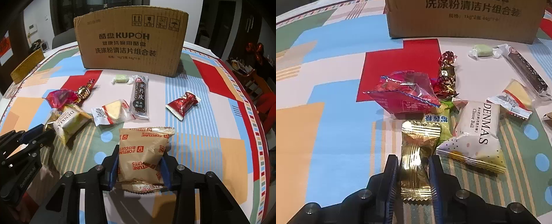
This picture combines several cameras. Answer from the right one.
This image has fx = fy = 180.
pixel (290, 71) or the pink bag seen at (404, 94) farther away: pixel (290, 71)
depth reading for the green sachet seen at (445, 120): 0.139m
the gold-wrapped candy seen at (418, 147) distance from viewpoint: 0.126m
